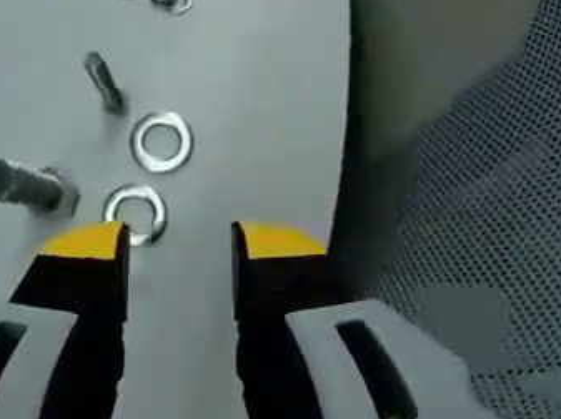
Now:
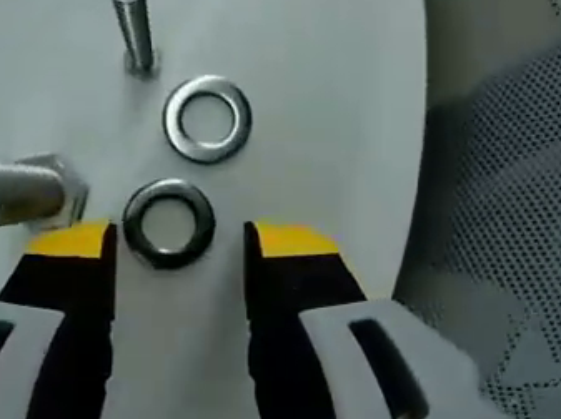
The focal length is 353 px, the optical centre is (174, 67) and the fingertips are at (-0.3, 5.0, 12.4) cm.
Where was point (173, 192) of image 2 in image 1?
[137, 194]
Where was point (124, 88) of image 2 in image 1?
[102, 122]
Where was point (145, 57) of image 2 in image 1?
[113, 100]
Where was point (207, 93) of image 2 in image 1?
[162, 124]
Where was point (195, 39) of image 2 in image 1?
[154, 85]
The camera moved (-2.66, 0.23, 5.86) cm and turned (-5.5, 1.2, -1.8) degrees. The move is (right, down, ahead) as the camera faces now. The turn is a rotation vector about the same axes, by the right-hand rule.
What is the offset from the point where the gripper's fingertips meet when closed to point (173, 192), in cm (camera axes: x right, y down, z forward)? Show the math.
Same point in image 1: (137, 194)
Lens distortion: small
Corrected for the turn = (137, 194) rotated by (5.5, -1.2, 1.8) degrees = (127, 156)
Parallax in x = 127 − 173 = -46 px
Pixels from centre = 127 − 174 = -47 px
Depth = (focal length × move right − pixels from centre × move ahead) / parallax = (353 × (-2.66) − (-47) × 5.86) / (-46) = (-938.98 − (-275.42)) / (-46) = -663.56 / (-46) = 14.4 cm
Right of the camera ≈ 0.0 cm
Down from the camera ≈ 5.3 cm
Offset = (right, down, depth) − fingertips = (0.0, 5.3, 14.4) − (-0.3, 5.0, 12.4) = (0.3, 0.3, 2.0) cm
Between the fingers? no
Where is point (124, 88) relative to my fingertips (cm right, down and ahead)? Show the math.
Same point in image 1: (102, 122)
Lens distortion: small
Corrected for the turn = (102, 122) rotated by (5.5, -1.2, 1.8) degrees = (94, 85)
Parallax in x = 94 − 124 = -30 px
Pixels from centre = 94 − 174 = -80 px
Depth = (focal length × move right − pixels from centre × move ahead) / parallax = (353 × (-2.66) − (-80) × 5.86) / (-30) = (-938.98 − (-468.8)) / (-30) = -470.18 / (-30) = 15.7 cm
Right of the camera = (x − centre x) × depth / focal length = (124 − 174) × 15.7 / 353 = -2.2 cm
Down from the camera = (y − centre y) × depth / focal length = (88 − 67) × 15.7 / 353 = 0.9 cm
Offset = (right, down, depth) − fingertips = (-2.2, 0.9, 15.7) − (-0.3, 5.0, 12.4) = (-1.9, -4.1, 3.3) cm
Between the fingers? no
